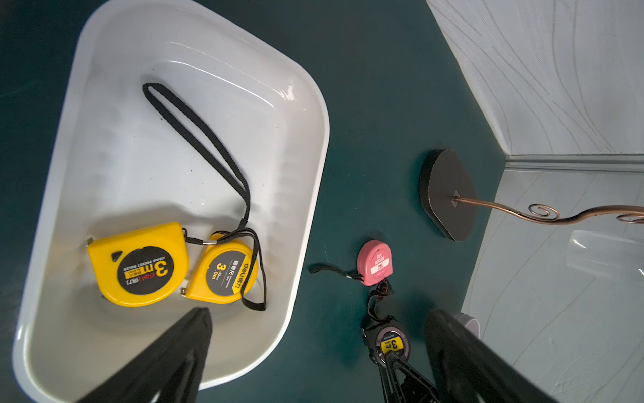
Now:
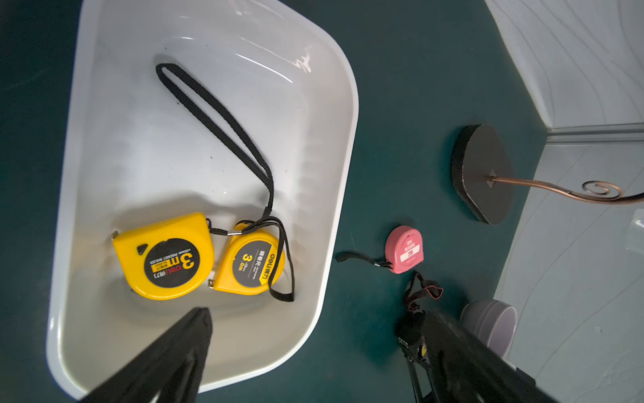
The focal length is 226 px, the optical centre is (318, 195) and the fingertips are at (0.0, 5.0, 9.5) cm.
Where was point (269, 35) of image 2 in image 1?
[252, 65]
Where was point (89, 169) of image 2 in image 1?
[71, 178]
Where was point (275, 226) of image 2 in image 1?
[250, 237]
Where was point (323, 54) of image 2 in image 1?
[301, 87]
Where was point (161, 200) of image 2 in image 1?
[138, 209]
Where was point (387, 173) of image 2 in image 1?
[359, 191]
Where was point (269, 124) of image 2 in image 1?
[249, 141]
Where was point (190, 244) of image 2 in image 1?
[164, 252]
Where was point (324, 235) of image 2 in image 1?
[296, 248]
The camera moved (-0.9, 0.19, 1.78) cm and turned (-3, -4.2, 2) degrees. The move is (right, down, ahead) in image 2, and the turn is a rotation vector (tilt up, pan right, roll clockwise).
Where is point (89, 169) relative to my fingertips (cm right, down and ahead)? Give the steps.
Match in image 1: (71, 178)
Lens distortion: small
Corrected for the turn = (71, 178) rotated by (3, 4.2, -2) degrees = (103, 175)
Parallax in x = 103 - 89 = 14 px
Pixels from centre = 103 - 318 = -215 px
Depth = (focal length × move right - pixels from centre × move ahead) / parallax = (226 × (-0.9) - (-215) × 1.78) / 14 = (-203.4 - (-382.7)) / 14 = 179.3 / 14 = 12.8 cm
Right of the camera ≈ -13.1 cm
Down from the camera ≈ -1.4 cm
From the fingertips = (right, down, depth) - fingertips = (-13.1, -1.4, 12.8) - (0.0, 5.0, 9.5) = (-13.1, -6.4, 3.3) cm
Would closing now pinch that exact spot? no
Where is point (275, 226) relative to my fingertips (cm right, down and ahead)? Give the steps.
Match in image 1: (250, 237)
Lens distortion: small
Corrected for the turn = (250, 237) rotated by (3, 4.2, -2) degrees = (269, 226)
Parallax in x = 269 - 275 = -6 px, too small to triangulate
Estimated depth ≈ 21.3 cm
Right of the camera = (x - centre x) × depth / focal length = (275 - 318) × 21.3 / 226 = -4.1 cm
Down from the camera = (y - centre y) × depth / focal length = (226 - 195) × 21.3 / 226 = 2.9 cm
From the fingertips = (right, down, depth) - fingertips = (-4.1, 2.9, 21.3) - (0.0, 5.0, 9.5) = (-4.1, -2.1, 11.8) cm
Would closing now pinch that exact spot? no
